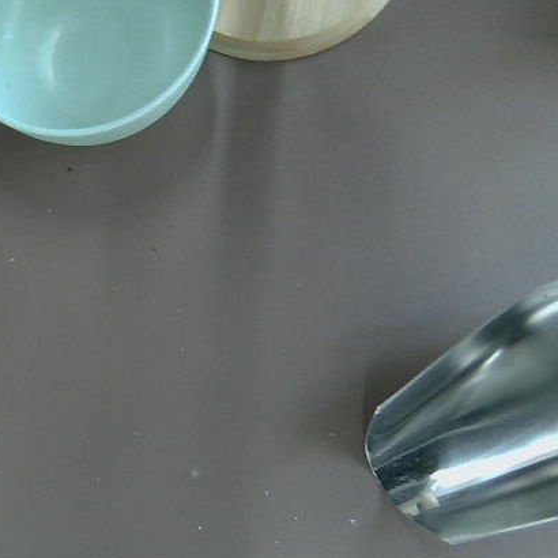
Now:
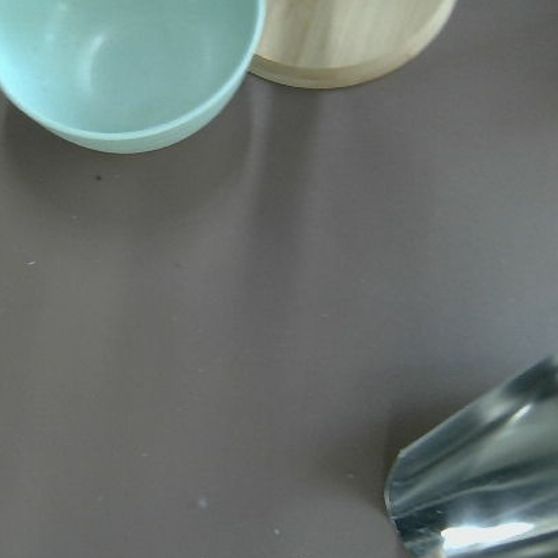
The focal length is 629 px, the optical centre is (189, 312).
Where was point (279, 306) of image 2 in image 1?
[255, 280]
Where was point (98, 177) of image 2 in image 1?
[69, 168]
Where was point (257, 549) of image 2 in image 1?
[251, 510]
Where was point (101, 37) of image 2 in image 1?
[60, 27]
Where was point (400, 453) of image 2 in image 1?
[378, 408]
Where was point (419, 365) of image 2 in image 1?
[391, 325]
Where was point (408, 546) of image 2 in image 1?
[391, 493]
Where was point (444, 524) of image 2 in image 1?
[422, 470]
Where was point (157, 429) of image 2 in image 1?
[148, 407]
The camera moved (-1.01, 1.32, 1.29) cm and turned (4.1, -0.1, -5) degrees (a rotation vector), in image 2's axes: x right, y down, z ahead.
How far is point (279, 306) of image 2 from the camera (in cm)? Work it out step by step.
Same point in image 1: (255, 280)
Lens distortion: small
Without the rotation = (255, 280) rotated by (-4.1, 0.1, 5) degrees = (257, 331)
Disparity in y = 331 - 306 = 25 px
Pixels from centre = 331 - 312 = 19 px
Depth = (focal length * move down - pixels from centre * move ahead) / disparity = (629 * 1.32 - 19 * 1.29) / 25 = (830.28 - 24.51) / 25 = 805.77 / 25 = 32.2 cm
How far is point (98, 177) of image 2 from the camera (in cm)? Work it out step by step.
Same point in image 1: (69, 168)
Lens distortion: small
Without the rotation = (69, 168) rotated by (-4.1, 0.1, 5) degrees = (83, 205)
Disparity in y = 205 - 177 = 28 px
Pixels from centre = 205 - 312 = -107 px
Depth = (focal length * move down - pixels from centre * move ahead) / disparity = (629 * 1.32 - (-107) * 1.29) / 28 = (830.28 - (-138.03)) / 28 = 968.31 / 28 = 34.6 cm
